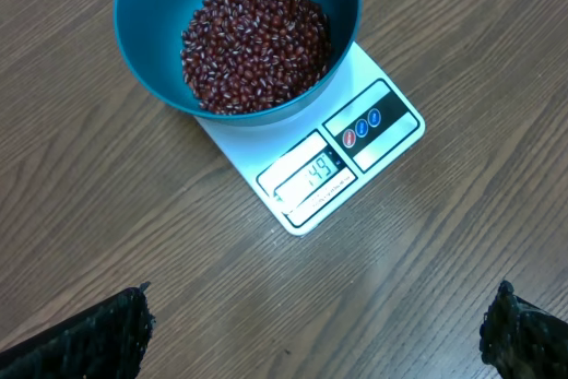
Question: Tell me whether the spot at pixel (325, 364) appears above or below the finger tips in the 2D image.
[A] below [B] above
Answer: [A]

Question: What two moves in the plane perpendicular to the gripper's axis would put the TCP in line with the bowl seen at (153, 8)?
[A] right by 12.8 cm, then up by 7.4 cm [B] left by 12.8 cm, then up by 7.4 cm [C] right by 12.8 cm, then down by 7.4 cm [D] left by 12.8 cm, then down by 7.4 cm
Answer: [B]

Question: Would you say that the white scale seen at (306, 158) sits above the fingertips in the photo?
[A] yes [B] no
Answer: [A]

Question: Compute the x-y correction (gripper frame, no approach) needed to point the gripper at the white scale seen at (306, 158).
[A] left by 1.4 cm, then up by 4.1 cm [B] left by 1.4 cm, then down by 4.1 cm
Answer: [B]

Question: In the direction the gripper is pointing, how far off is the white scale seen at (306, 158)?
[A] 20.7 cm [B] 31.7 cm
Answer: [A]

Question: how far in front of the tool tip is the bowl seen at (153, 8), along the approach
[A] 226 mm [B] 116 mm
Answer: [A]

